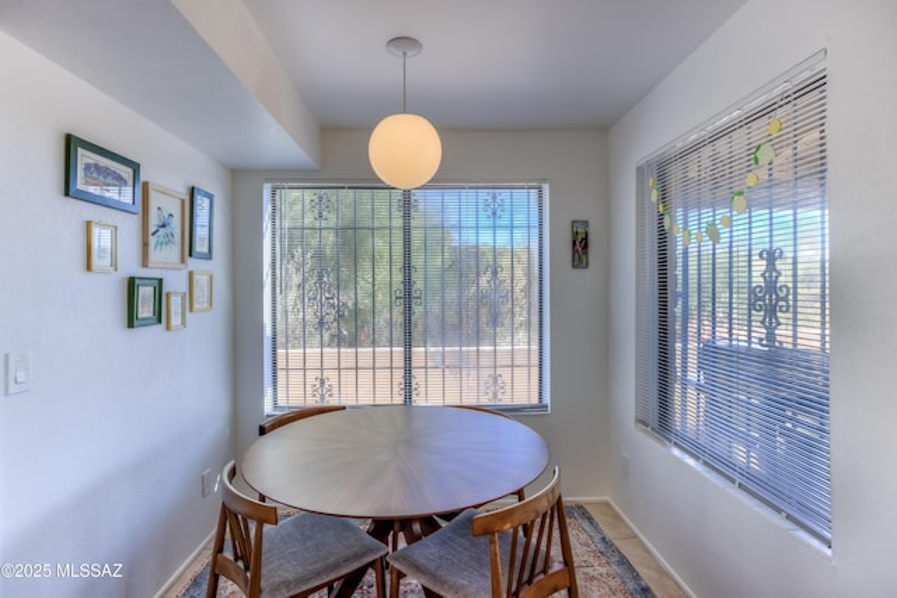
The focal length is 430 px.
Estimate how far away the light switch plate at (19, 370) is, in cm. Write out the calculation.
Endpoints: (17, 351), (18, 393)
True size ~ 12.5 cm
Size in the image = sqrt((18 - 17)**2 + (393 - 351)**2) = 42 px
Depth = focal length * true size / size in the image = 430 * 12.5 / 42 = 128.0 cm
